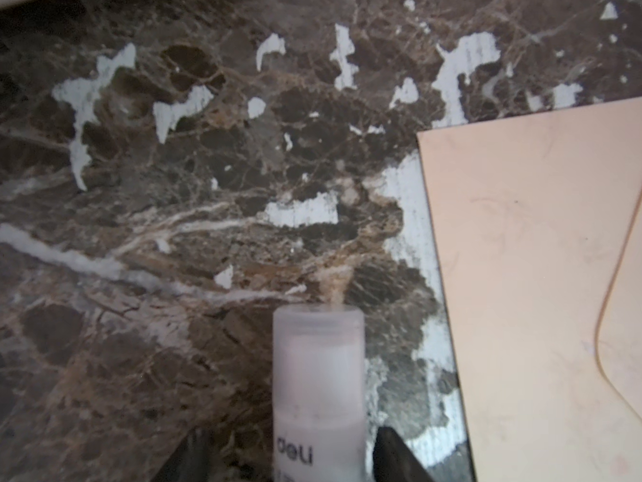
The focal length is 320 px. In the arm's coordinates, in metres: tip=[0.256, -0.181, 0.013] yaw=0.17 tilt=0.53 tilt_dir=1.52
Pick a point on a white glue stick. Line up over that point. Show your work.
White glue stick: at (319, 352)
Spot straight below the gripper: (287, 447)
Offset right in the picture ≈ 0.006 m
Offset up in the picture ≈ 0.028 m
Picture right, in the arm's axes = (cos(yaw), sin(yaw)) = (cos(0.17), sin(0.17)) = (0.986, 0.169)
Picture up, in the arm's axes = (-sin(yaw), cos(yaw)) = (-0.169, 0.986)
Move = offset right × picture right + offset up × picture up = 0.006 × (0.986, 0.169) + 0.028 × (-0.169, 0.986) = (0.001, 0.029) m
New position = tip + move = (0.256, -0.181) + (0.001, 0.029) = (0.257, -0.152) m
Distance to move = √(0.001² + 0.029²) = 0.029 m
Already lined up (within 0.02 m)? 0.029 ≥ 0.02, so no
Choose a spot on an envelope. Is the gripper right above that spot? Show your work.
Envelope: at (579, 235)
Spot straight below the gripper: (287, 447)
Offset right in the picture ≈ 0.104 m
Offset up in the picture ≈ 0.060 m
Picture right, in the arm's axes = (cos(yaw), sin(yaw)) = (cos(0.17), sin(0.17)) = (0.986, 0.169)
Picture up, in the arm's axes = (-sin(yaw), cos(yaw)) = (-0.169, 0.986)
Move = offset right × picture right + offset up × picture up = 0.104 × (0.986, 0.169) + 0.060 × (-0.169, 0.986) = (0.092, 0.077) m
New position = tip + move = (0.256, -0.181) + (0.092, 0.077) = (0.348, -0.104) m
Distance to move = √(0.092² + 0.077²) = 0.120 m
Lined up (within 0.02 m)? 0.120 ≥ 0.02, so no
